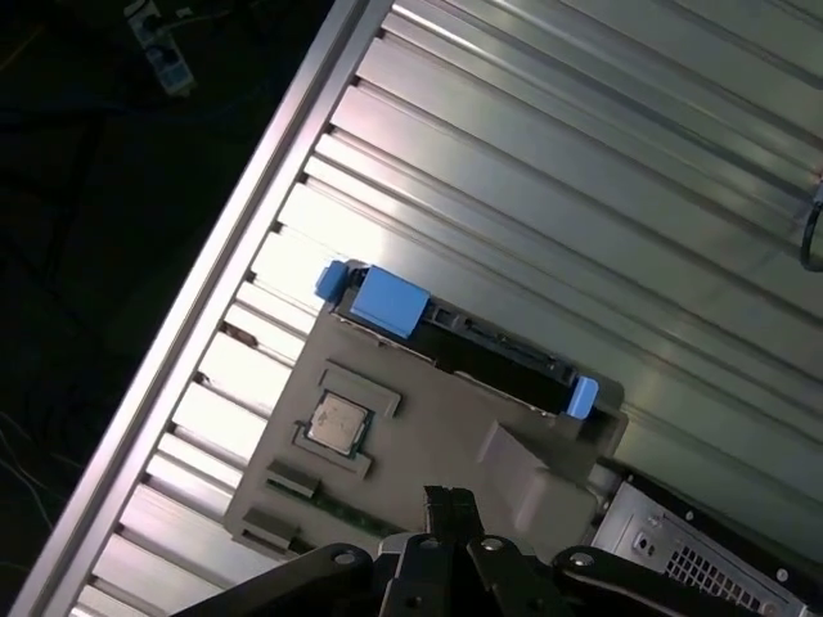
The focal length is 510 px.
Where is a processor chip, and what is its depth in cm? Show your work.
Position in the image: (338, 420)
Opposite edges: (313, 413), (361, 435)
Size in pixels = sqrt((361 - 313)^2 + (435 - 413)^2) = 53 px
Physical size ≈ 3.5 cm
Distance from the camera = focal length * physical size / size in pixels = 510 * 3.5 / 53 = 33.7 cm
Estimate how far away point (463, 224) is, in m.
0.363
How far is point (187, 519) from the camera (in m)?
0.353
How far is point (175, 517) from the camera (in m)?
0.353
